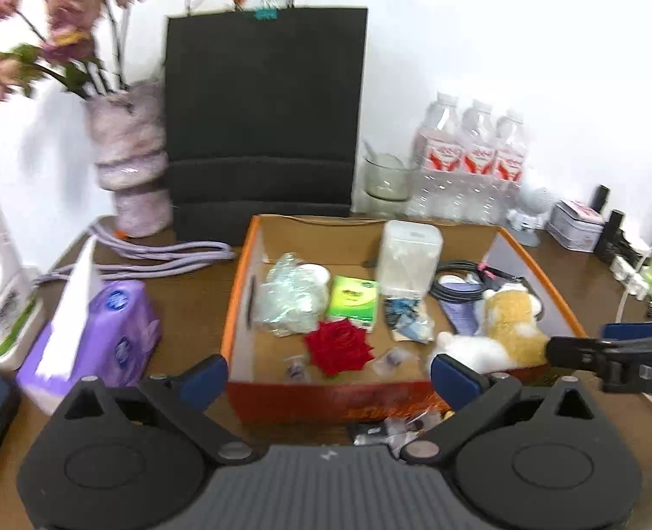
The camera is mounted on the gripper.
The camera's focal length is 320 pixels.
which nearer point (348, 88) vs point (416, 61) ... point (348, 88)
camera depth of the purple tissue pack @ (96, 334) ... 205 millimetres
flower vase (x, y) ... (132, 171)
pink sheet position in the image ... no pink sheet visible
depth of the black paper bag @ (263, 120) ... 357 millimetres
point (329, 16) depth value ... 288 millimetres
